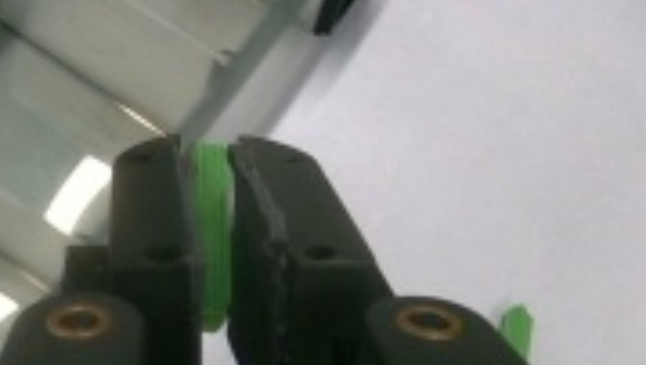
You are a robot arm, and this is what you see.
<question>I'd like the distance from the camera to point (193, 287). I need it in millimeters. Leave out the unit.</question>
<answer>85</answer>
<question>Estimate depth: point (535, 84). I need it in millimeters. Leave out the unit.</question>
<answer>233</answer>
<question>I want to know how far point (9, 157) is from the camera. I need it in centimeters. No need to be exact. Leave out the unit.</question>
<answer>18</answer>
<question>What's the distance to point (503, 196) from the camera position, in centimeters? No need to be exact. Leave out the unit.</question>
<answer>22</answer>
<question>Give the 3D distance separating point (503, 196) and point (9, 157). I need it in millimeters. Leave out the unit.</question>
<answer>125</answer>
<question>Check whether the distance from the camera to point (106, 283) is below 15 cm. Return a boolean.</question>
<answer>true</answer>
